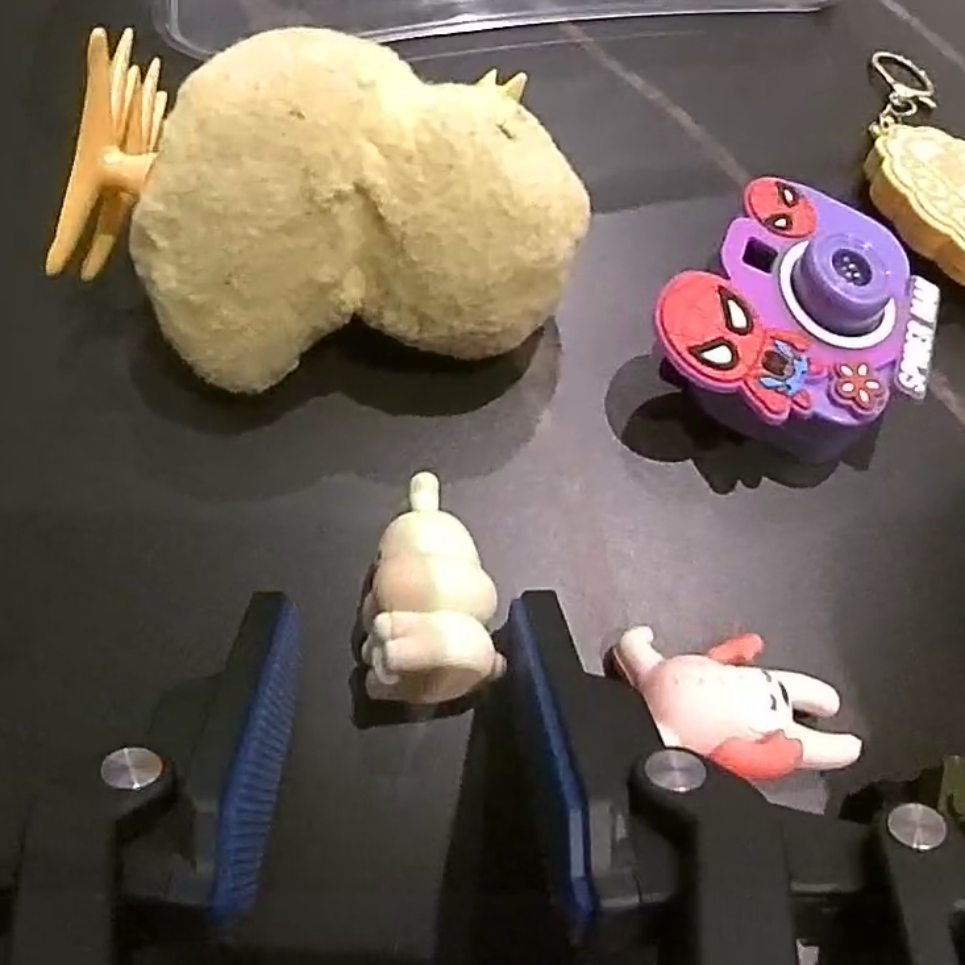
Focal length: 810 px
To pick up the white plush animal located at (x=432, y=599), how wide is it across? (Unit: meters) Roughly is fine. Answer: 0.02 meters
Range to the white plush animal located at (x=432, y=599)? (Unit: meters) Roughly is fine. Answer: 0.12 meters
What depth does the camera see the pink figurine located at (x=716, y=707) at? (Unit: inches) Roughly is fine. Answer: 4 inches
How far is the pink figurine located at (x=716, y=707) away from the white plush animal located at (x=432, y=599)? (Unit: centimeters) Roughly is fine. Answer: 5 centimeters
